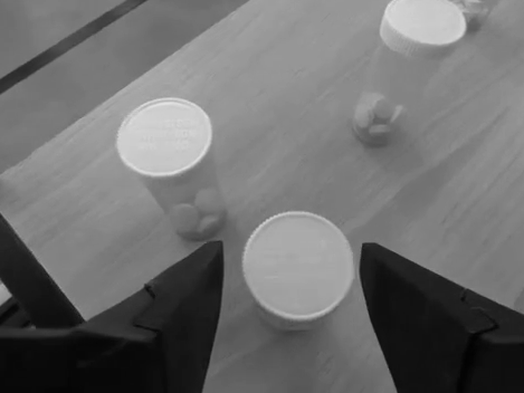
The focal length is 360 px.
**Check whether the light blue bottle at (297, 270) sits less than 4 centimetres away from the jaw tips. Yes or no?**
Yes

